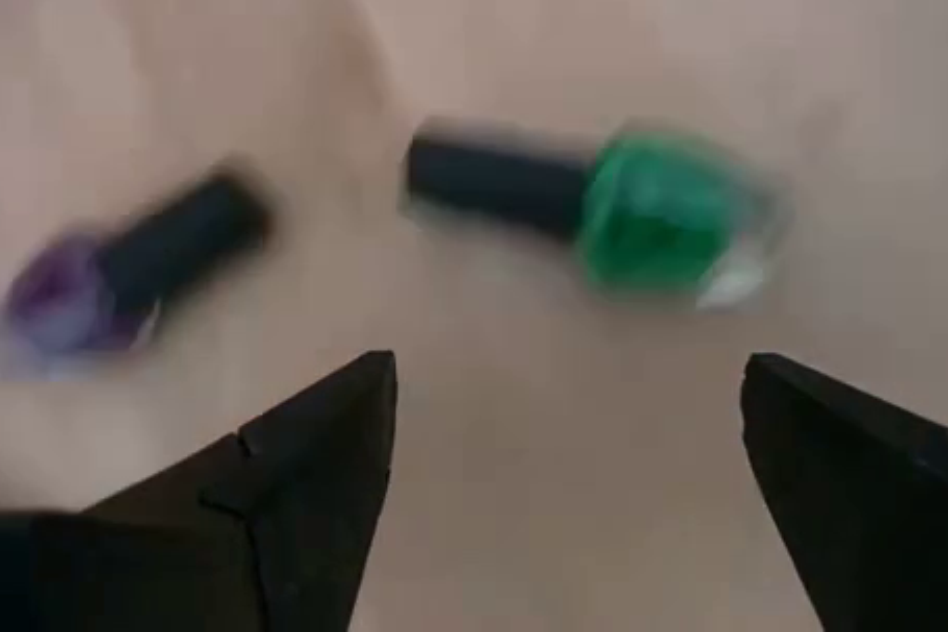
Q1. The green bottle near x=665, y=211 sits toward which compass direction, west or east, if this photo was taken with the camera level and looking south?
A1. west

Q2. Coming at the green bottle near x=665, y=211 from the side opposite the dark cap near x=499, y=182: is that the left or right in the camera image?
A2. right

